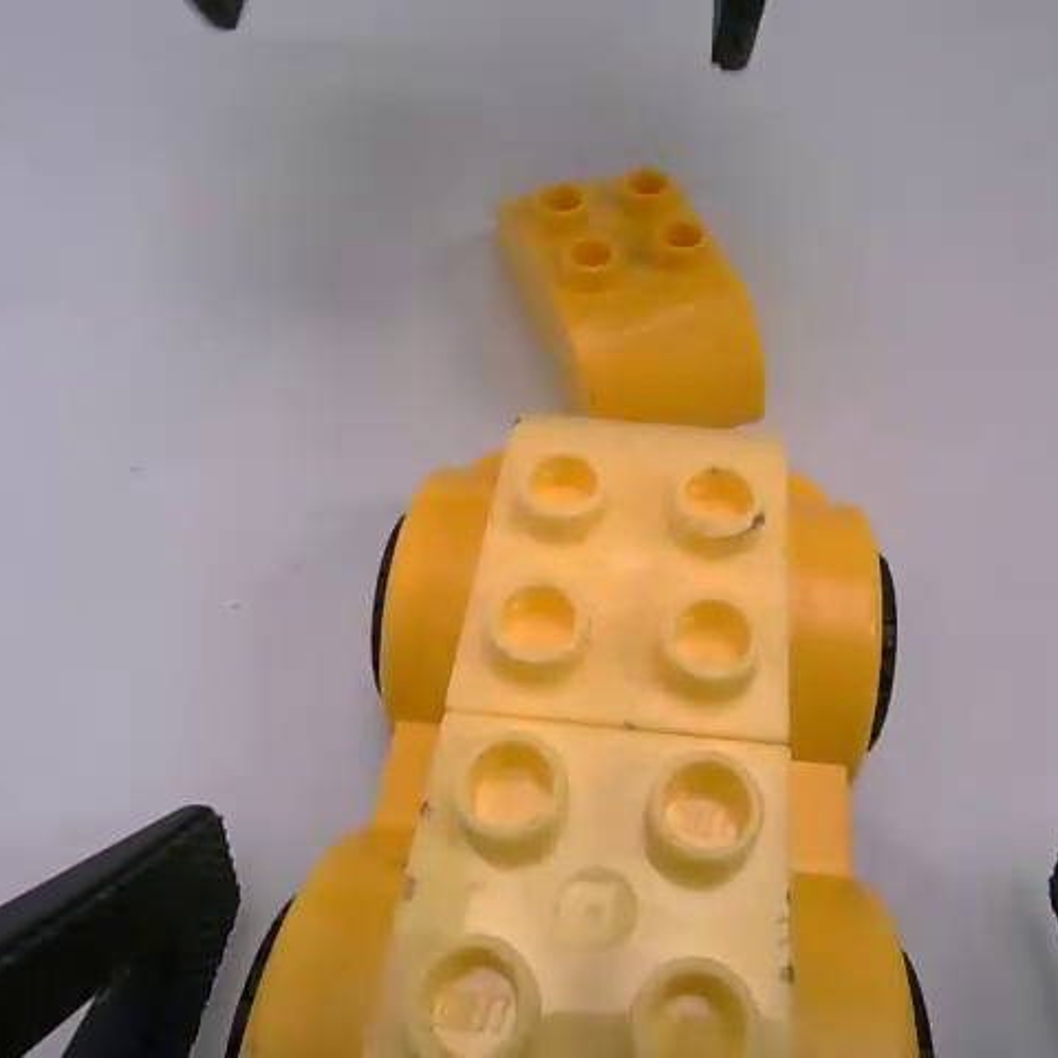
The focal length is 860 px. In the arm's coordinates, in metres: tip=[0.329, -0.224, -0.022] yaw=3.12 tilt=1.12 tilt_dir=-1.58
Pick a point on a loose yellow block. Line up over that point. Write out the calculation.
Loose yellow block: at (668, 355)
Going straight down, the gripper lands at: (647, 849)
Error right in the image ≈ 0.003 m
Error up in the image ≈ 0.076 m
Image right, in the arm's axes = (cos(yaw), sin(yaw)) = (cos(3.12), sin(3.12)) = (-1.000, 0.022)
Image up, in the arm's axes = (-sin(yaw), cos(yaw)) = (-0.022, -1.000)
Move = error right · image right + error up · image up = 0.003 · (-1.000, 0.022) + 0.076 · (-0.022, -1.000) = (-0.005, -0.076) m
Goal = tip + move = (0.329, -0.224) + (-0.005, -0.076) = (0.324, -0.300) m
Length of the move = √((-0.005)² + (-0.076)²) = 0.076 m
Lined up before the move (within 0.02 m)? 0.076 ≥ 0.02, so no
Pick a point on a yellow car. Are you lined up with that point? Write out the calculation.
Yellow car: at (613, 686)
Going straight down, the gripper lands at: (647, 849)
Error right in the image ≈ -0.002 m
Error up in the image ≈ 0.007 m
Image right, in the arm's axes = (cos(yaw), sin(yaw)) = (cos(3.12), sin(3.12)) = (-1.000, 0.022)
Image up, in the arm's axes = (-sin(yaw), cos(yaw)) = (-0.022, -1.000)
Move = error right · image right + error up · image up = -0.002 · (-1.000, 0.022) + 0.007 · (-0.022, -1.000) = (0.002, -0.007) m
Goal = tip + move = (0.329, -0.224) + (0.002, -0.007) = (0.331, -0.231) m
Length of the move = √(0.002² + (-0.007)²) = 0.007 m
Lined up (within 0.02 m)? 0.007 < 0.02, so yes
